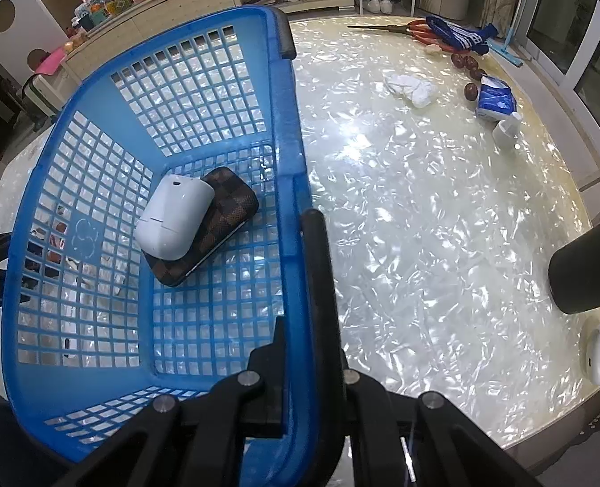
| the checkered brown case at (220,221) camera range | 209 mm |
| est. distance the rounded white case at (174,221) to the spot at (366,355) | 172 mm |
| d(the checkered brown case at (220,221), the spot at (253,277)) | 51 mm |
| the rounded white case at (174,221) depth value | 187 mm |
